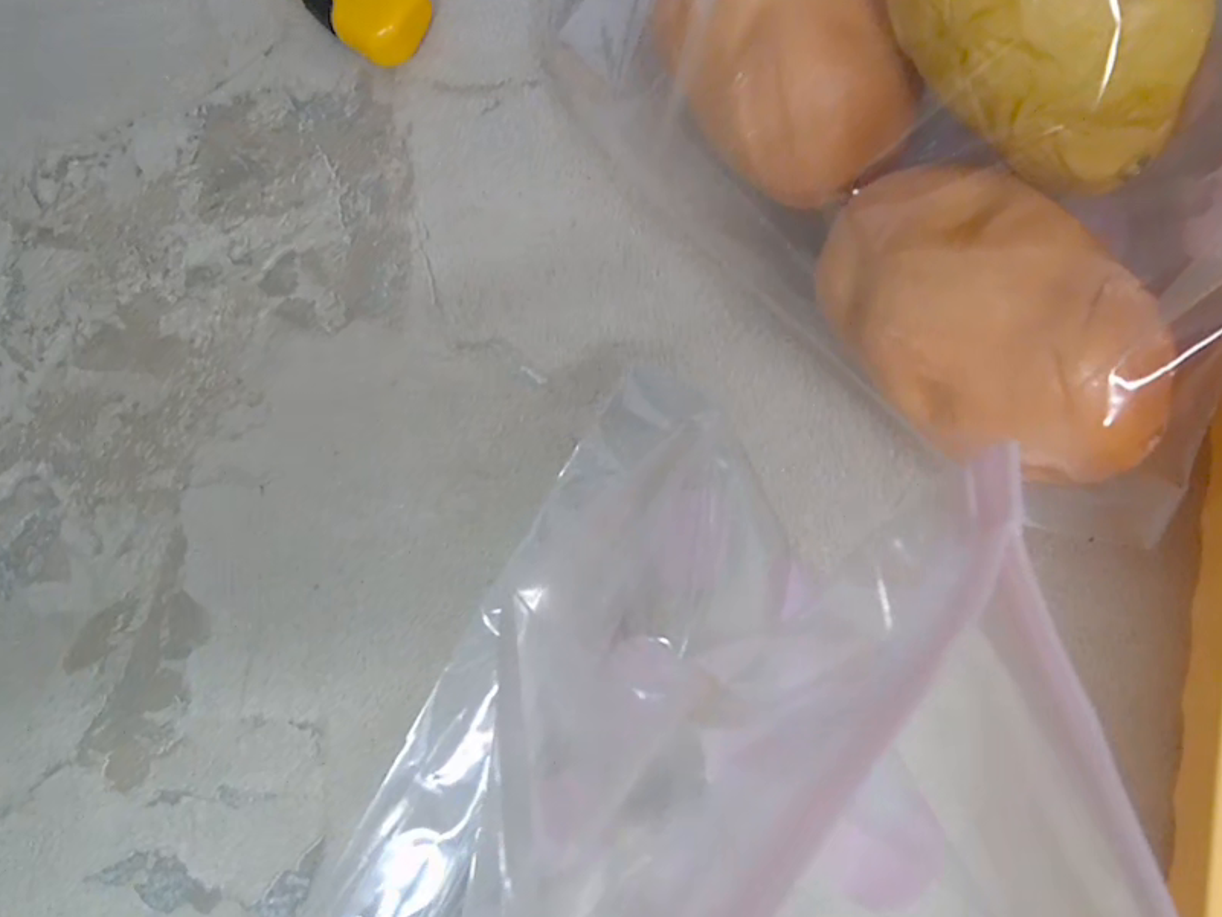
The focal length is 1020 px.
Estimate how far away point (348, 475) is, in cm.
31.3
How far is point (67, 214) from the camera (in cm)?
34.1
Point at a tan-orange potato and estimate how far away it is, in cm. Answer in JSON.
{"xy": [1006, 331], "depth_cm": 23.1}
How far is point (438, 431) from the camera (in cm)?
31.1
